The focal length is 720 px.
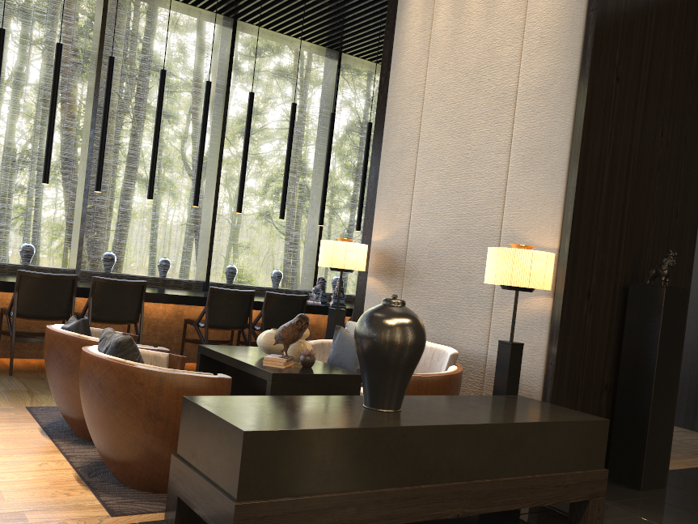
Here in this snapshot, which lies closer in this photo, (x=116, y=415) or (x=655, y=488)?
(x=116, y=415)

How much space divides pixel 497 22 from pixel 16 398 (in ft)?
13.5

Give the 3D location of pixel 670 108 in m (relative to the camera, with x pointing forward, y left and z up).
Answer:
(4.59, -2.03, 0.97)

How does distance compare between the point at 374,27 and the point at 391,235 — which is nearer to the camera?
the point at 391,235

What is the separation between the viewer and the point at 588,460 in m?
3.36

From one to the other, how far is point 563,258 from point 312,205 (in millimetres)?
5547

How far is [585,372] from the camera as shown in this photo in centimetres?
427

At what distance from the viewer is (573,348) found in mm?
4202

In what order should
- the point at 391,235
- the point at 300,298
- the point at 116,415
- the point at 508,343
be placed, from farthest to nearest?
the point at 300,298 > the point at 391,235 > the point at 508,343 > the point at 116,415

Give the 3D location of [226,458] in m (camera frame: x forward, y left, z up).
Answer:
(2.46, 0.42, -0.68)

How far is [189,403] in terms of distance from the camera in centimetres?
278

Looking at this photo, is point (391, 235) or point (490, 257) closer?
point (490, 257)

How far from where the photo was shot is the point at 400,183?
5.57 m

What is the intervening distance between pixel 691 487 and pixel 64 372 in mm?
3770

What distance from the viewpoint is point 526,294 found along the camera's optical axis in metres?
4.39

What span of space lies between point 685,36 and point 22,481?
15.0ft

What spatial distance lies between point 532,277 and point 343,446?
5.83 ft

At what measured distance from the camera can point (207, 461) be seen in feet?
8.49

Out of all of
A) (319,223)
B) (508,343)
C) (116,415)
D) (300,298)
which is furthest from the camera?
(319,223)

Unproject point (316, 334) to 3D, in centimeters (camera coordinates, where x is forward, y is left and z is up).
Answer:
(804, 36, -82)

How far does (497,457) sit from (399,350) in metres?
0.64

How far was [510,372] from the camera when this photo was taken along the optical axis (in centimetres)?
404

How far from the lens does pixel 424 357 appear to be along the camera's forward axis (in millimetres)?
4679
